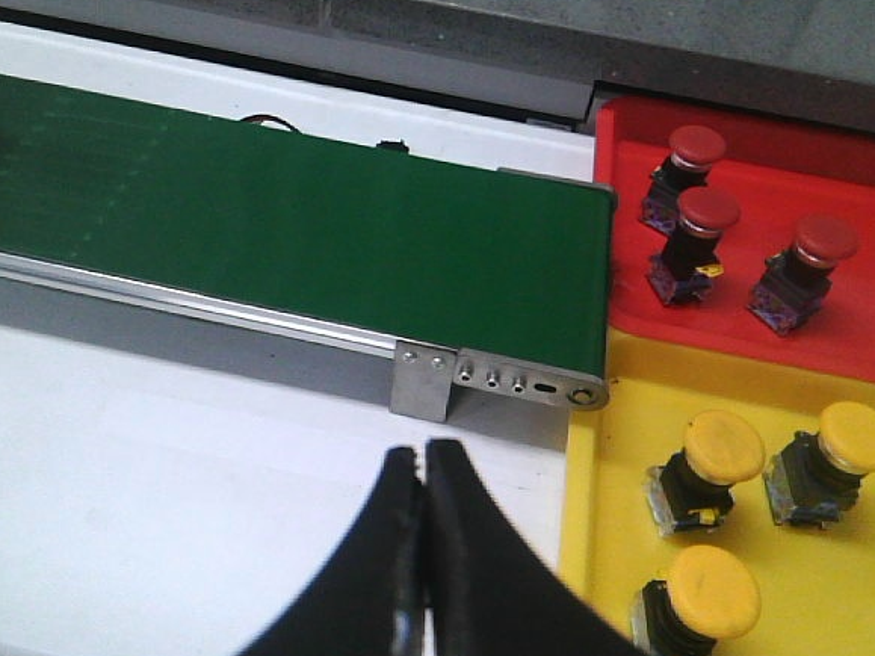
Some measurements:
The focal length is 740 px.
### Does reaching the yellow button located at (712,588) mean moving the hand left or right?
right

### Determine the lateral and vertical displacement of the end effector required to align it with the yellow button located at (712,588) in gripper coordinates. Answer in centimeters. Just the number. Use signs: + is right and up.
[11.7, -14.9]

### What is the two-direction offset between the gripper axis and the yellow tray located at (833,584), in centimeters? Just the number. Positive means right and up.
[21.3, -20.6]

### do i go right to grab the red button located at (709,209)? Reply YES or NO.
YES

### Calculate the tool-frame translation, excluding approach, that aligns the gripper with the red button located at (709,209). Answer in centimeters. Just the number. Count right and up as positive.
[17.4, -3.9]

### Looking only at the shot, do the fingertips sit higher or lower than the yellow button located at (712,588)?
higher

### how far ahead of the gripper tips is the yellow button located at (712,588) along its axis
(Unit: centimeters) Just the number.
15.0

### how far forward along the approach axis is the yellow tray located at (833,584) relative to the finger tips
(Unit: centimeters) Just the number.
21.8

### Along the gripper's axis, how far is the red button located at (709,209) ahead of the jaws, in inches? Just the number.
13.9

